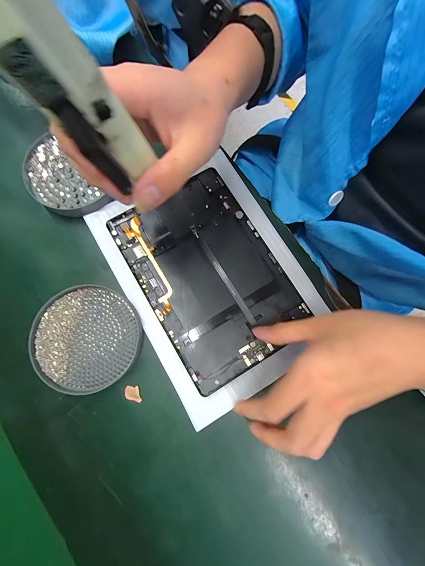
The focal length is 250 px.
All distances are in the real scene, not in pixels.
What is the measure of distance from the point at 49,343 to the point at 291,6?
0.423 meters

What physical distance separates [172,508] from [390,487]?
0.225 metres

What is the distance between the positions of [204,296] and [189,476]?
7.41 inches

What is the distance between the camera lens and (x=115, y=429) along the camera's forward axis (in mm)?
272

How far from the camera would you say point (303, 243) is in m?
0.399

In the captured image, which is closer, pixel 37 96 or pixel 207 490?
pixel 37 96

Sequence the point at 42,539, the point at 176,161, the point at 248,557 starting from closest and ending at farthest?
the point at 176,161 < the point at 248,557 < the point at 42,539

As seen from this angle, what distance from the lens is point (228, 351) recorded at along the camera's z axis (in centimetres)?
28.7

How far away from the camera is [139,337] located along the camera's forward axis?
0.283 m

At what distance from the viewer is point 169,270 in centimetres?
30.6

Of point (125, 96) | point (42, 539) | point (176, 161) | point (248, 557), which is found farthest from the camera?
point (42, 539)

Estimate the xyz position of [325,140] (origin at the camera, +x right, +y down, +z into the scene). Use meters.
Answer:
(0.114, -0.144, 0.255)

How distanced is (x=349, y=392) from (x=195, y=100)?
24.4 centimetres

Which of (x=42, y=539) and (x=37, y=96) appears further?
(x=42, y=539)

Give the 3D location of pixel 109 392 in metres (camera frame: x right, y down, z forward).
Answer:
(-0.113, 0.121, 0.277)

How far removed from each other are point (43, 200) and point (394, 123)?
0.378m

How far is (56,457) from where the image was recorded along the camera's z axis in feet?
0.852

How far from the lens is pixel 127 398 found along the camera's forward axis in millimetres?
278

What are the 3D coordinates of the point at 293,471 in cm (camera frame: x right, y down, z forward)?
(8.4, 19.8, 26.6)

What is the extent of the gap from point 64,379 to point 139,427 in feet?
0.312

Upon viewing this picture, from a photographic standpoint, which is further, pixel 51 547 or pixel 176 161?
pixel 51 547

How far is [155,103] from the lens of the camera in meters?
0.161

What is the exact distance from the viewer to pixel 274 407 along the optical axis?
8.15 inches
